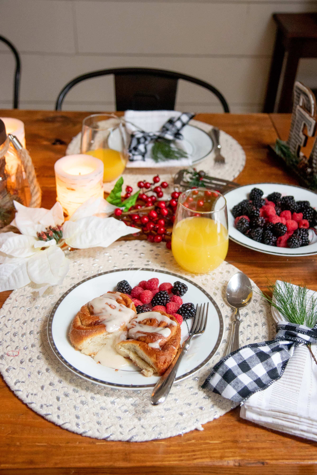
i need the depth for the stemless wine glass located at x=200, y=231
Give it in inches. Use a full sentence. From the look of it, the stemless wine glass located at x=200, y=231 is 39.2 inches from the camera.
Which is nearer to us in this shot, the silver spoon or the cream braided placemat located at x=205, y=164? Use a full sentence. Checking the silver spoon against the cream braided placemat located at x=205, y=164, the one with less depth is the silver spoon.
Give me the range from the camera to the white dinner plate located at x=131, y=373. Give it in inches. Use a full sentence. From the viewpoint of this photo, the white dinner plate located at x=131, y=373 is 33.0 inches away.
